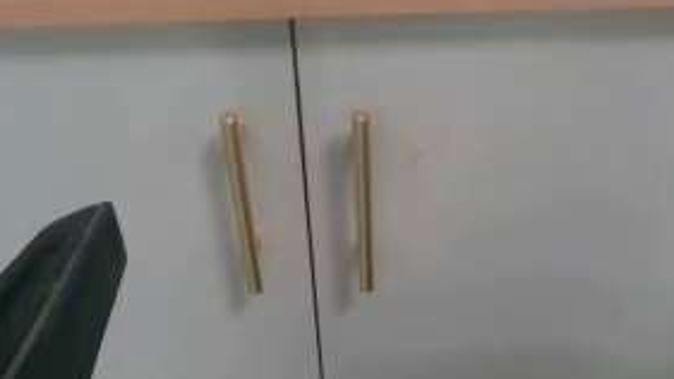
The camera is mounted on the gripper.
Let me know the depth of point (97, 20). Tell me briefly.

Close to 16.7 inches.

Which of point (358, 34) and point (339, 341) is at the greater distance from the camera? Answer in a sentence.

Point (339, 341) is further away.

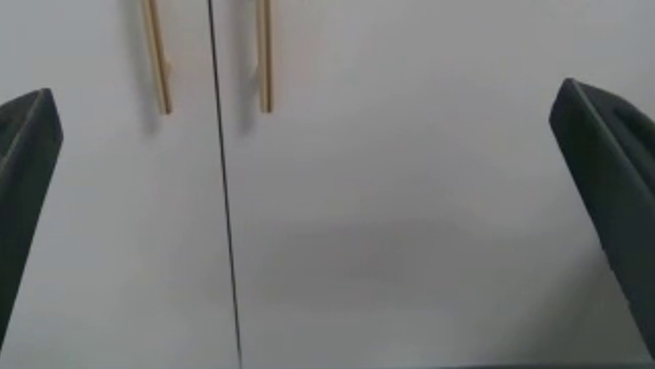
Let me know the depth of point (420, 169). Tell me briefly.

Close to 23.0 inches.

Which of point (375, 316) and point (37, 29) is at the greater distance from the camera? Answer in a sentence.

Point (375, 316) is further away.

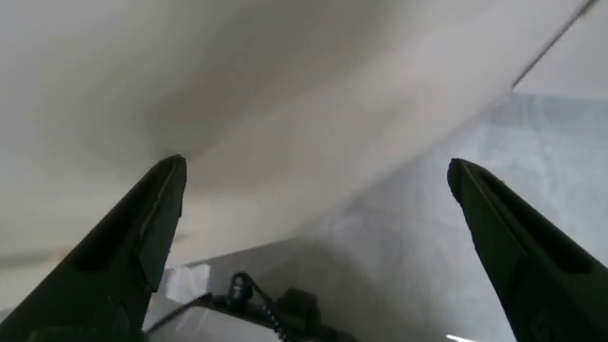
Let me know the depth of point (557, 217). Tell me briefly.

Close to 23.8 inches.

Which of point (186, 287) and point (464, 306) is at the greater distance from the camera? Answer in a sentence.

Point (186, 287) is further away.

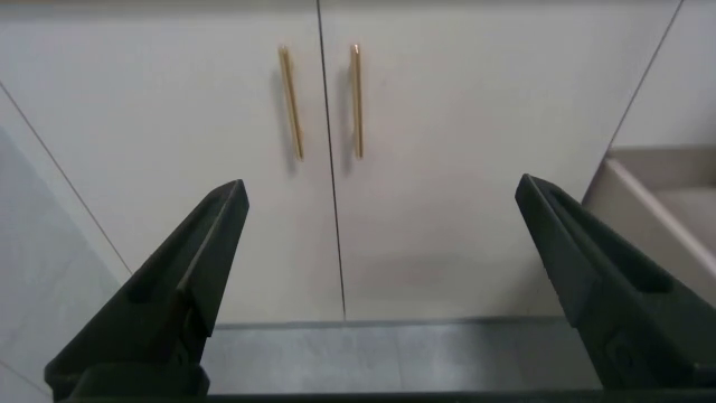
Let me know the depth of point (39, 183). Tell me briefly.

Close to 19.6 inches.

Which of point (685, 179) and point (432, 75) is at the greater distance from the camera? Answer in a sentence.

Point (685, 179) is further away.

